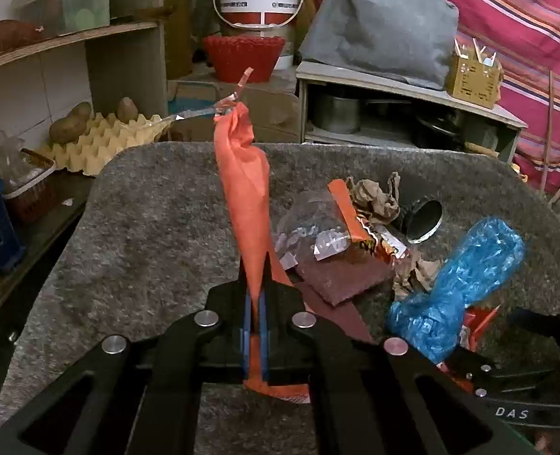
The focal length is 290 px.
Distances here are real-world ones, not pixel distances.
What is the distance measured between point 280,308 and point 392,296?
193mm

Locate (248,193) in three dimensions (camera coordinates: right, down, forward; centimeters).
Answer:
(-1.0, -1.1, 9.8)

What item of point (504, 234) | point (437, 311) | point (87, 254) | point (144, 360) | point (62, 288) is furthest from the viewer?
point (87, 254)

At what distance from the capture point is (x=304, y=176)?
14.91 inches

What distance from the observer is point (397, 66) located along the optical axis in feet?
2.435

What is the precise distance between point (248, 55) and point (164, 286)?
645 mm

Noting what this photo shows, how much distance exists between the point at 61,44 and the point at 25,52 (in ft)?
0.255

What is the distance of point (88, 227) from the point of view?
0.278 metres

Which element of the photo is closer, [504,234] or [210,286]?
[504,234]

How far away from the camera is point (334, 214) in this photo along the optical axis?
0.741ft

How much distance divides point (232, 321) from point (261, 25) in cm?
94.5

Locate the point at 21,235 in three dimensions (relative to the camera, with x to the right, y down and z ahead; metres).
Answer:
(-0.433, 0.030, 0.357)

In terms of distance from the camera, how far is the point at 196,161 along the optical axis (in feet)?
1.266

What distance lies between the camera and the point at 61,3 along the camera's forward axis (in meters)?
0.302

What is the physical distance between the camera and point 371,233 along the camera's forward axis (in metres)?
0.261

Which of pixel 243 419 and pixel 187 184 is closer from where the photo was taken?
pixel 243 419

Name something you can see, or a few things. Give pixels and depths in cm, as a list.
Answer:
- low cabinet (406, 111): 88.1 cm
- red basket (245, 55): 65.4 cm
- egg tray (101, 143): 56.7 cm
- blue plastic bag (460, 280): 16.6 cm
- grey felt table (168, 209): 31.1 cm
- dark red sheet (341, 274): 22.8 cm

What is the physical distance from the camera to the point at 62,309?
19.6 centimetres
